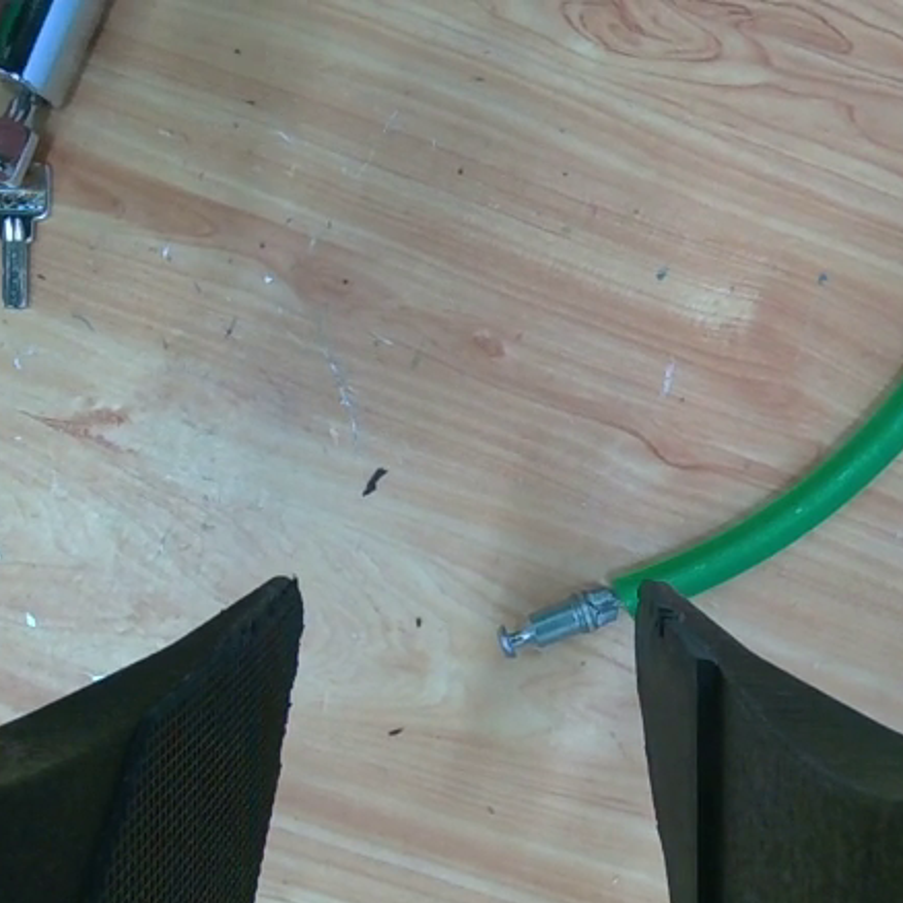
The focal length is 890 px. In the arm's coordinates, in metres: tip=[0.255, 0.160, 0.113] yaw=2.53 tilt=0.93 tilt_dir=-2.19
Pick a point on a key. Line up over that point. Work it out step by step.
Key: at (19, 205)
Where the gripper would land: (476, 582)
Offset right in the picture ≈ -0.126 m
Offset up in the picture ≈ 0.102 m
Picture right, in the arm's axes = (cos(yaw), sin(yaw)) = (cos(2.53), sin(2.53)) = (-0.819, 0.574)
Picture up, in the arm's axes = (-sin(yaw), cos(yaw)) = (-0.574, -0.819)
Move = offset right * picture right + offset up * picture up = -0.126 * (-0.819, 0.574) + 0.102 * (-0.574, -0.819) = (0.045, -0.156) m
Target = tip + move = (0.255, 0.160) + (0.045, -0.156) = (0.300, 0.004) m
Length of the move = sqrt(0.045^2 + (-0.156)^2) = 0.162 m
Lined up to begin with (within 0.02 m)? 0.162 >= 0.02, so no
